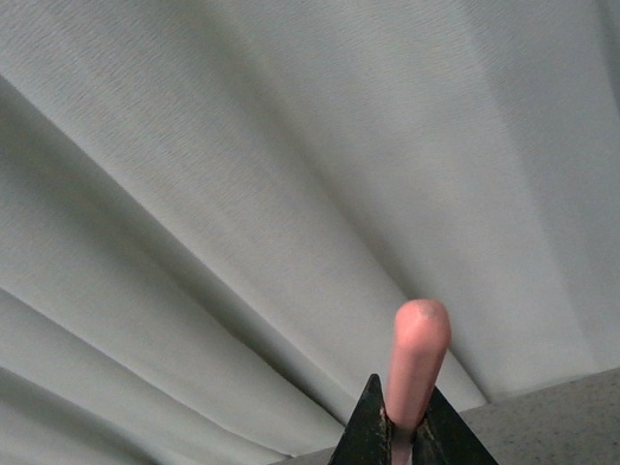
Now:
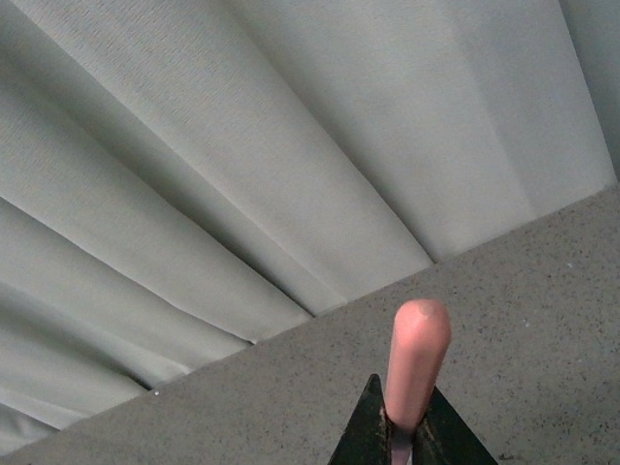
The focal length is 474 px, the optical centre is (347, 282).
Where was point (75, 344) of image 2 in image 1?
[109, 438]
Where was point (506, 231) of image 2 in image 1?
[565, 380]
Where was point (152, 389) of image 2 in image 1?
out of view
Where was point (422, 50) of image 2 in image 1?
[509, 236]
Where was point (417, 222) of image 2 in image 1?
[474, 362]
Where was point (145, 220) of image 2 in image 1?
[205, 354]
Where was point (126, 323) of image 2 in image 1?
[167, 433]
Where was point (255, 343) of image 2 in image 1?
[294, 457]
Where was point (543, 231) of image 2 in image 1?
[606, 389]
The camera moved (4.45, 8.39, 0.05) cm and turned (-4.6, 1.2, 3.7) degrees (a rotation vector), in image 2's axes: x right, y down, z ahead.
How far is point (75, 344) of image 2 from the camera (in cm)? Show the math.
Match in image 1: (109, 438)
Lens distortion: small
Without the rotation = (109, 438) rotated by (4.6, -1.2, -3.7) degrees = (112, 413)
Parallax in y = 413 - 344 = 69 px
Pixels from centre = 413 - 282 = 131 px
Depth = (focal length · move down - pixels from centre · move ahead) / parallax = (474 · 8.39 - 131 · 0.05) / 69 = (3976.86 - 6.55) / 69 = 3970.31 / 69 = 57.5 cm
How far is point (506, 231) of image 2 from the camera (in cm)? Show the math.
Match in image 1: (565, 380)
Lens distortion: small
Without the rotation = (565, 380) rotated by (4.6, -1.2, -3.7) degrees = (555, 327)
Parallax in y = 327 - 231 = 96 px
Pixels from centre = 327 - 282 = 45 px
Depth = (focal length · move down - pixels from centre · move ahead) / parallax = (474 · 8.39 - 45 · 0.05) / 96 = (3976.86 - 2.25) / 96 = 3974.61 / 96 = 41.4 cm
